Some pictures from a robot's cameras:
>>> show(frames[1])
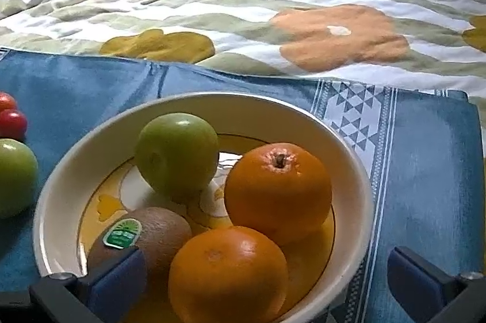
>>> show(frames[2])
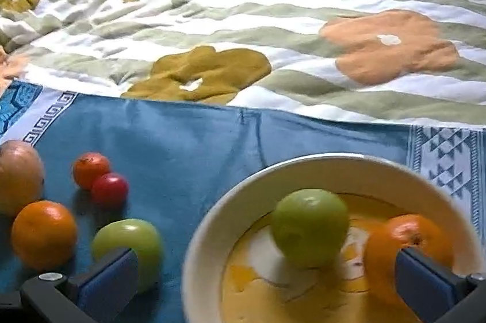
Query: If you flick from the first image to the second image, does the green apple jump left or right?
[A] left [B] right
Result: B
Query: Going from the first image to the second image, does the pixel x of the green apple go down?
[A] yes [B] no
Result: B
